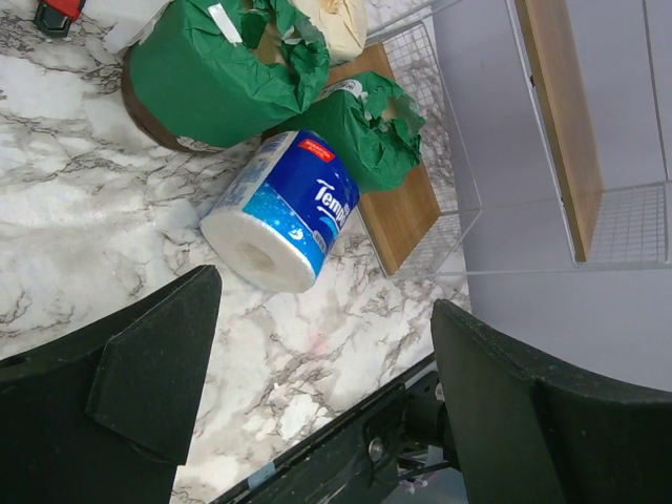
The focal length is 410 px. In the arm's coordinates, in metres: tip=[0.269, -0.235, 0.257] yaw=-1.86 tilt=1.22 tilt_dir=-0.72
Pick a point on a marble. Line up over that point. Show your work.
Marble: at (103, 207)
Where the gripper would land: (89, 314)
Error right in the picture ≈ 0.002 m
Error up in the picture ≈ 0.083 m
Picture right, in the arm's axes = (cos(yaw), sin(yaw)) = (cos(-1.86), sin(-1.86)) = (-0.285, -0.958)
Picture up, in the arm's axes = (-sin(yaw), cos(yaw)) = (0.958, -0.285)
Move = error right × picture right + error up × picture up = 0.002 × (-0.285, -0.958) + 0.083 × (0.958, -0.285) = (0.079, -0.026) m
Goal = tip + move = (0.269, -0.235) + (0.079, -0.026) = (0.348, -0.261) m
Distance to move = √(0.079² + (-0.026)²) = 0.083 m
Lined up already (within 0.02 m)? 0.083 ≥ 0.02, so no
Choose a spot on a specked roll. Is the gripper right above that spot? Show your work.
Specked roll: at (274, 226)
Where the gripper would land: (89, 314)
Error right in the picture ≈ 0.094 m
Error up in the picture ≈ 0.068 m
Picture right, in the arm's axes = (cos(yaw), sin(yaw)) = (cos(-1.86), sin(-1.86)) = (-0.285, -0.958)
Picture up, in the arm's axes = (-sin(yaw), cos(yaw)) = (0.958, -0.285)
Move = error right × picture right + error up × picture up = 0.094 × (-0.285, -0.958) + 0.068 × (0.958, -0.285) = (0.038, -0.109) m
Goal = tip + move = (0.269, -0.235) + (0.038, -0.109) = (0.307, -0.344) m
Distance to move = √(0.038² + (-0.109)²) = 0.115 m
Lined up (within 0.02 m)? 0.115 ≥ 0.02, so no
